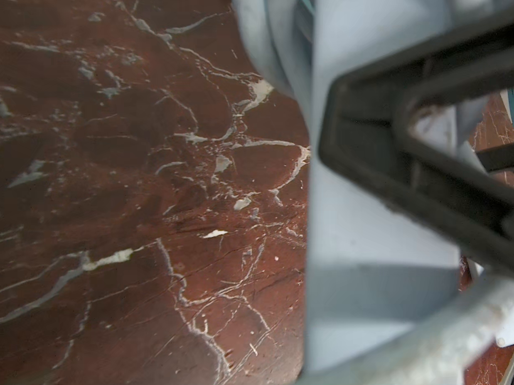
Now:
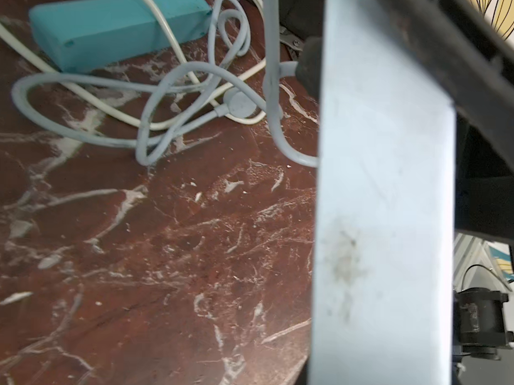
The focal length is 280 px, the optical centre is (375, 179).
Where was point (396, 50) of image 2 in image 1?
moved
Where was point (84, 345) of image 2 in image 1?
[264, 301]
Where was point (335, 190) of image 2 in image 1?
moved
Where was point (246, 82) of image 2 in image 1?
hidden
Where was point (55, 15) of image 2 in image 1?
out of view
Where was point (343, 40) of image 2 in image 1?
moved
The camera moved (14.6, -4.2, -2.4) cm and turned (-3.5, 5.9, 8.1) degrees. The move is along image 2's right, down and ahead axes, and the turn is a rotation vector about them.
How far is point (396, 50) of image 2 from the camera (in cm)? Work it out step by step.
Match in image 1: it moved, so can't triangulate
Depth ≈ 5.6 cm
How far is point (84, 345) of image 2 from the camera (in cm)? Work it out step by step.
Match in image 1: (264, 301)
Lens distortion: small, but non-square pixels can throw off triangulation
Depth ≈ 22.7 cm
